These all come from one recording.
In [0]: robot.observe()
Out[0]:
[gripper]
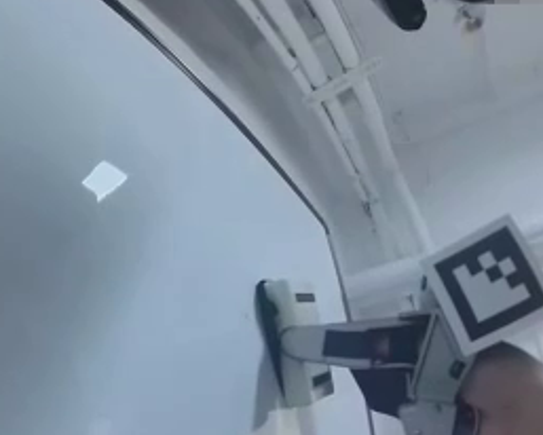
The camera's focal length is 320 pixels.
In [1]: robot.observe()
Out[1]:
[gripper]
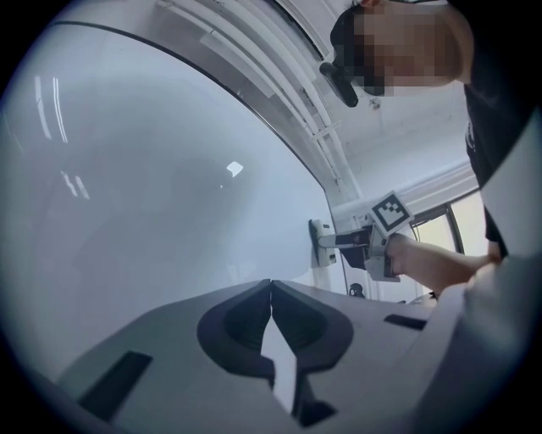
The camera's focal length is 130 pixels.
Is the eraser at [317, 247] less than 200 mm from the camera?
No.
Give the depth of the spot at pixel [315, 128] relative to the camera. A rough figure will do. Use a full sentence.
Relative to the camera, the spot at pixel [315, 128] sits at a depth of 1248 mm.
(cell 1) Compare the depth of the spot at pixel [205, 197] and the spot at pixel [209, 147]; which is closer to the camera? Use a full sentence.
Measured from the camera, the closer of the spot at pixel [205, 197] and the spot at pixel [209, 147] is the spot at pixel [205, 197].
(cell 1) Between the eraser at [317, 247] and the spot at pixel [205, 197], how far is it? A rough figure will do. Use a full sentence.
Measured point to point, the spot at pixel [205, 197] and the eraser at [317, 247] are 261 mm apart.
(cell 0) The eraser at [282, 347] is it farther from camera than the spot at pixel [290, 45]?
No.
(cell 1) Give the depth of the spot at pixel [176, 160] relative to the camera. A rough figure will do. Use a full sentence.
Looking through the camera, the spot at pixel [176, 160] is about 104 mm away.
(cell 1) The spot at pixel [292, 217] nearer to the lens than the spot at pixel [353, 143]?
Yes.
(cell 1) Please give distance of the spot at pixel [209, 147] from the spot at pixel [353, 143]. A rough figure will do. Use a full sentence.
The straight-line distance between the spot at pixel [209, 147] and the spot at pixel [353, 143] is 2736 mm.
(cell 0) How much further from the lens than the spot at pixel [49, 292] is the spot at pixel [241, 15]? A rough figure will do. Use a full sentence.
The depth of the spot at pixel [241, 15] exceeds that of the spot at pixel [49, 292] by 1561 mm.
